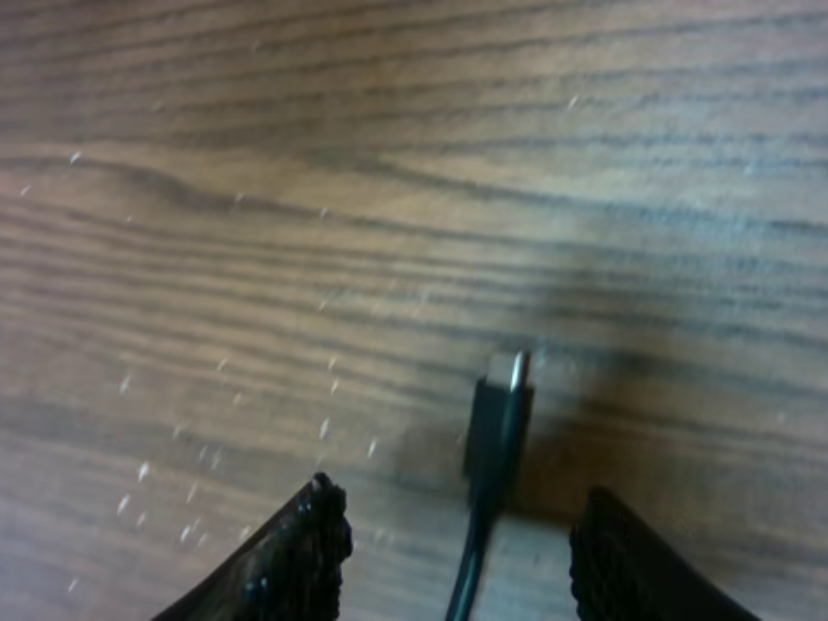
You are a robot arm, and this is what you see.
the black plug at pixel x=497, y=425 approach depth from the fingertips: 0.029 m
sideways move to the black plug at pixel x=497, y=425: 0.006 m right
